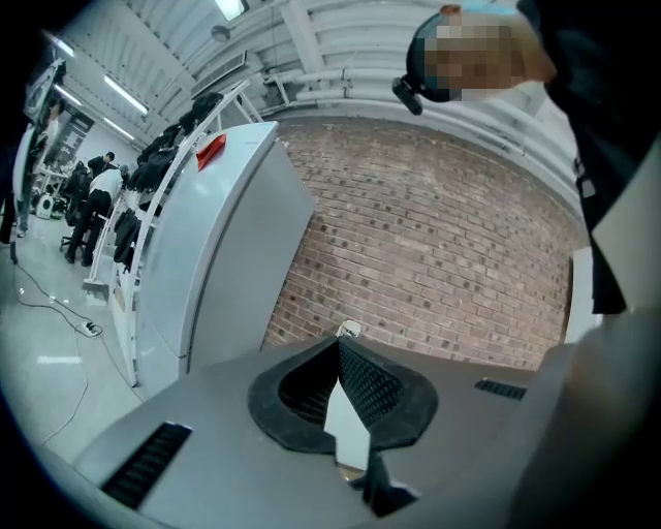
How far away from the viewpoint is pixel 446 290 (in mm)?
731

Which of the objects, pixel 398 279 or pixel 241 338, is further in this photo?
pixel 398 279

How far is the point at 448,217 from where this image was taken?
793 millimetres

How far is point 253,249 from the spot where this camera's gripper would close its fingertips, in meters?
0.56

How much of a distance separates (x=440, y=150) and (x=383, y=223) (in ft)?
2.60

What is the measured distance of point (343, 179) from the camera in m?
0.99

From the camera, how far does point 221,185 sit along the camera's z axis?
383 millimetres

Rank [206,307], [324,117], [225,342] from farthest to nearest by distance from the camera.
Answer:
[324,117] > [225,342] > [206,307]

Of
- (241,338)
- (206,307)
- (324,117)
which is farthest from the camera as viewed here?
(324,117)

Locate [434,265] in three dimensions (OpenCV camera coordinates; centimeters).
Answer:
(54.8, 1.7, 77.0)

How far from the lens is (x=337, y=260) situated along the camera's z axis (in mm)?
891

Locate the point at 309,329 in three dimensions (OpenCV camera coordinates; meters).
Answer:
(-0.143, 0.388, 0.852)

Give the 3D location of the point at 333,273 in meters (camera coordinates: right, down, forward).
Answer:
(-0.006, 0.064, 0.882)

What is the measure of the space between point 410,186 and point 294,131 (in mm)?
1199

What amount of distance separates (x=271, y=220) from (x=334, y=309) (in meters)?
0.56

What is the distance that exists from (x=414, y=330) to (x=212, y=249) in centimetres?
94.1

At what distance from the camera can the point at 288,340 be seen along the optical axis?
0.86 m

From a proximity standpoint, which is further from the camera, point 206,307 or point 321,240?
point 321,240

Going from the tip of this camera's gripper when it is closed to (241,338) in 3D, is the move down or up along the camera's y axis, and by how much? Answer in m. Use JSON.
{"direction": "down", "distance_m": 0.305}

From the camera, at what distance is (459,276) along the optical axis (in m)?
0.73

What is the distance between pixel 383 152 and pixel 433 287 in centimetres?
97.3

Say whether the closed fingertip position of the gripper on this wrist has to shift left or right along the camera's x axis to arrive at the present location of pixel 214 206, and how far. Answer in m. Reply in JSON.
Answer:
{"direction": "left", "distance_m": 0.356}

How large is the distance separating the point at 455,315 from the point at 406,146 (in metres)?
1.19

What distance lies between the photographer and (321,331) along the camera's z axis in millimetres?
835

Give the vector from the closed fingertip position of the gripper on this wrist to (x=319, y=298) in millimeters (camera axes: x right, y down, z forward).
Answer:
(-91, 153, 763)

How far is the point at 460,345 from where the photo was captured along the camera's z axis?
2.151 feet

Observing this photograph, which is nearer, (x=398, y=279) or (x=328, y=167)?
(x=398, y=279)
